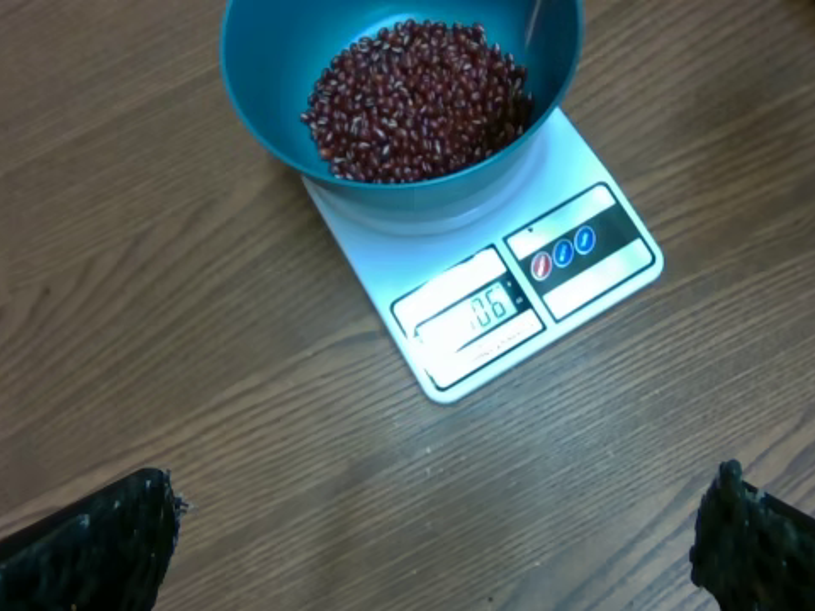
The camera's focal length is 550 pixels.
**Question:** remaining fingertip advance to the blue bowl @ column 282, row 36?
**Answer:** 25.5 centimetres

**Question:** am I lined up on the scale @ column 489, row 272 to within 3.9 centimetres
**Answer:** no

**Question:** What's the lateral misalignment of the blue bowl relative to the jaws?
**Answer:** left: 8.7 centimetres

**Question:** How far ahead of the fingertips is the scale, measured along the gripper's pointing direction?
**Answer:** 21.4 centimetres

